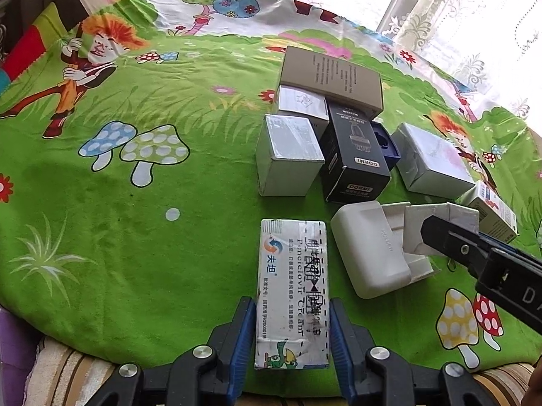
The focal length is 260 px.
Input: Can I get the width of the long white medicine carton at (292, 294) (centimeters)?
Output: 3.2
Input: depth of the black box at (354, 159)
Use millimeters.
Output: 163
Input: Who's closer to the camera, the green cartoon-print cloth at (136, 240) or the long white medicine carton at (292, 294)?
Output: long white medicine carton
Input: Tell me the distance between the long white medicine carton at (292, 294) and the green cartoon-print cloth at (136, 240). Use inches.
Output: 4.0
